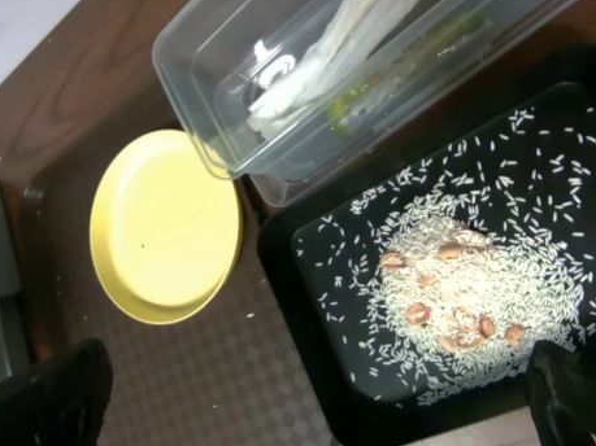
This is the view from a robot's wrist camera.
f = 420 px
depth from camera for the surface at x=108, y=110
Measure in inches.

18.9 inches

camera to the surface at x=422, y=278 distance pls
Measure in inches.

12.2 inches

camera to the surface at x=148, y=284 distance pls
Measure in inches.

16.9 inches

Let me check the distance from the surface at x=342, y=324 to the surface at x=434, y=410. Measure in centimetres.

9.1 centimetres

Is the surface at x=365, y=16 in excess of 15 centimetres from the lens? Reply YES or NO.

YES

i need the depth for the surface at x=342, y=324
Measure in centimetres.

33.8 centimetres

